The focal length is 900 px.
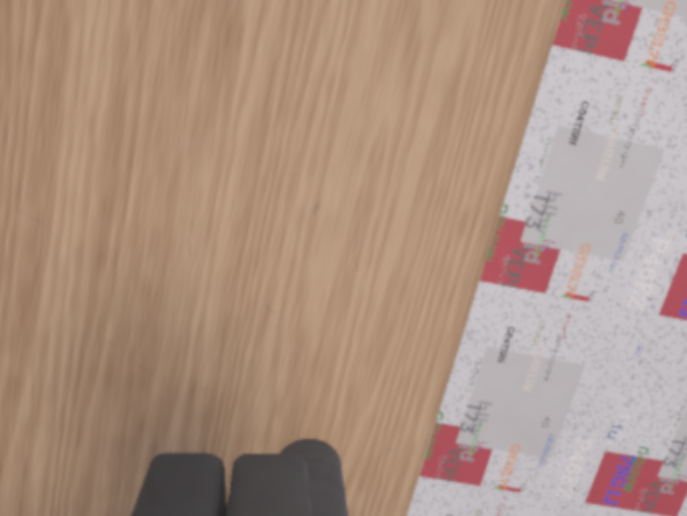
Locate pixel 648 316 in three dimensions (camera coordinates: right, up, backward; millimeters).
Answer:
(362, -70, -1084)

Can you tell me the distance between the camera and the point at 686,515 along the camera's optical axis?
119.2 centimetres

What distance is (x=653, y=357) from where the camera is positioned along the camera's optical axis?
43.48 inches

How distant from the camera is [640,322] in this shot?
1087mm

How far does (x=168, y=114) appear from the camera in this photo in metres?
0.197

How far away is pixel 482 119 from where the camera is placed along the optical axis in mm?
203

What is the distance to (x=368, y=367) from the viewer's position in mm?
222

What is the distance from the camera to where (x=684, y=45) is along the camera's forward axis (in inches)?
38.39

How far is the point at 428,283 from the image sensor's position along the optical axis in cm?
21.6

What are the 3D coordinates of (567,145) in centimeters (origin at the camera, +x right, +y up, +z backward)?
(24.5, 12.3, -100.3)

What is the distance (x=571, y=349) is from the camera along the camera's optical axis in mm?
1092
